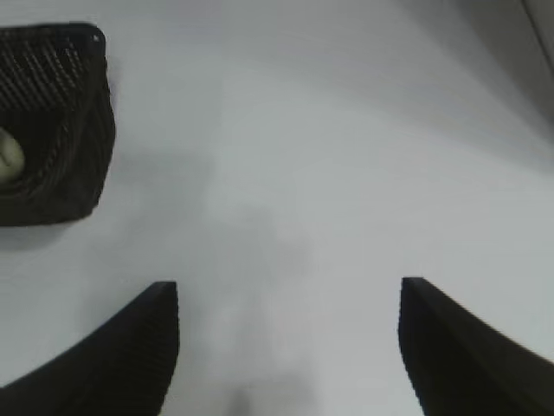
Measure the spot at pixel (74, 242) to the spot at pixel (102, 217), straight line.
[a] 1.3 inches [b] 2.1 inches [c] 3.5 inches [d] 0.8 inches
a
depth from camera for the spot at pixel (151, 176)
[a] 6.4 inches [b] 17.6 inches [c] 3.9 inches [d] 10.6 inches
b
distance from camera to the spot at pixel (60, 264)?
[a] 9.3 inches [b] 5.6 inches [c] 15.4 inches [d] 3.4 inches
c
